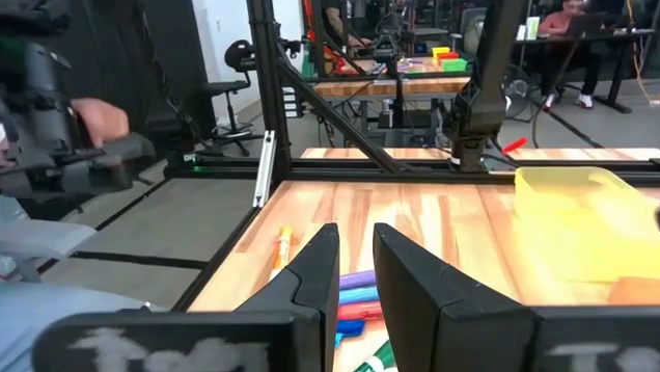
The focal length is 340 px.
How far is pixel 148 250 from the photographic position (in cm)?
206.3

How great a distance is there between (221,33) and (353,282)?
412.7 centimetres

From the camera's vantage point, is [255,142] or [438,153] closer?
[438,153]

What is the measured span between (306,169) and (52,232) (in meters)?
0.637

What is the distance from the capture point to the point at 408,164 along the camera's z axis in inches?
27.00

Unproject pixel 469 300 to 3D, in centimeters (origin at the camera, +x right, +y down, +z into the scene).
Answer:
(2.5, 2.1, 6.1)

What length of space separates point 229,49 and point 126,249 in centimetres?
227.1

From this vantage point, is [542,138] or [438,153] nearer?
[438,153]

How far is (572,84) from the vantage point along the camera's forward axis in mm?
4028

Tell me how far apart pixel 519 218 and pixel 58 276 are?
2.335m

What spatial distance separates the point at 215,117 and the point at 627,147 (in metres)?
3.930

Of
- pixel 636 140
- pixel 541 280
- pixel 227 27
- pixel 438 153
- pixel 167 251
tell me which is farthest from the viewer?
pixel 227 27

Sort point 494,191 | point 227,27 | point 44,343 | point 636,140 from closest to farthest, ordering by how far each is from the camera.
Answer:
1. point 44,343
2. point 494,191
3. point 636,140
4. point 227,27

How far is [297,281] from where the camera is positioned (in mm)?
68

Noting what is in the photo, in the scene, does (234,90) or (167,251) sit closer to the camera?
(167,251)

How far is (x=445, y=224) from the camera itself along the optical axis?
51.4cm

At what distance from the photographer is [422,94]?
161.1 cm

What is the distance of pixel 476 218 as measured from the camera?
0.522m

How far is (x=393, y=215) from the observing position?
54.6cm

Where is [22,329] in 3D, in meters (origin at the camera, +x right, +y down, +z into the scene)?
(-0.541, 0.253, 0.587)

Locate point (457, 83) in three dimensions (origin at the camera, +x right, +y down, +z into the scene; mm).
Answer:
(584, -470, 1544)

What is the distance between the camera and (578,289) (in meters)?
0.378

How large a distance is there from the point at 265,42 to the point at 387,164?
0.314 metres
